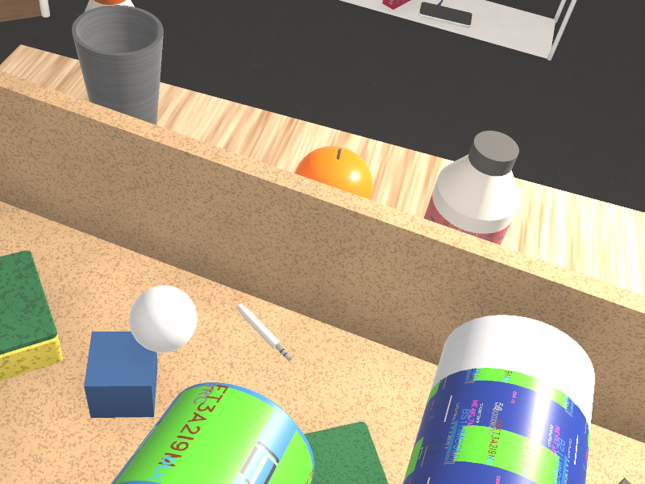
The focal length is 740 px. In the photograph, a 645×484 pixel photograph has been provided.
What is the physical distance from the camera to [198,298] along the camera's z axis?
1.719 ft

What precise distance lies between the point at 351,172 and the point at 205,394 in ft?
0.82

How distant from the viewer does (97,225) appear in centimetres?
53.7

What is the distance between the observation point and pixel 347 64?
75.14 inches

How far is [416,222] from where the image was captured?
438 millimetres

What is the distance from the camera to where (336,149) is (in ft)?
1.86

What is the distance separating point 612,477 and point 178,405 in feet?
0.96

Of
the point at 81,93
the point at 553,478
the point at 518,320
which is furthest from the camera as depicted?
the point at 81,93

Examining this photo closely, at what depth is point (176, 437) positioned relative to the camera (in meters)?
0.33

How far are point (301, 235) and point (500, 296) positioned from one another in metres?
0.13

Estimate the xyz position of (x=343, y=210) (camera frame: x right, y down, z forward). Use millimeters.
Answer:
(13, -19, 440)

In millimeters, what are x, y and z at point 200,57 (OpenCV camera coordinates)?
(-306, -462, 1846)

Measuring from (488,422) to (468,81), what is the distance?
1680mm

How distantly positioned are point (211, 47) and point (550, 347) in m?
1.64

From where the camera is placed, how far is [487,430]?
353mm

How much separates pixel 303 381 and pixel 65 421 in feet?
0.49

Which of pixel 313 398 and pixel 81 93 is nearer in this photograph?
pixel 313 398

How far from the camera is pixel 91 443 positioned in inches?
17.46

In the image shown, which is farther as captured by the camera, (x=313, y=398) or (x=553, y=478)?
(x=313, y=398)

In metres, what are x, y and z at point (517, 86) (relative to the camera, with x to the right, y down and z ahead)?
(0.515, -0.410, 1.945)

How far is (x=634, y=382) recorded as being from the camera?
17.97 inches

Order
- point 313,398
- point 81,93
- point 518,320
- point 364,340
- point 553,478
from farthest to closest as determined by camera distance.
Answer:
point 81,93 > point 364,340 > point 313,398 > point 518,320 > point 553,478
